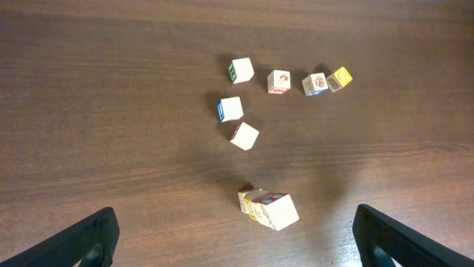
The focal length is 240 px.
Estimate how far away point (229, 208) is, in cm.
37.0
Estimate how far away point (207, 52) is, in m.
0.41
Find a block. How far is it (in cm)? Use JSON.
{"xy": [241, 69], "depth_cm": 38.6}
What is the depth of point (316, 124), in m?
0.44
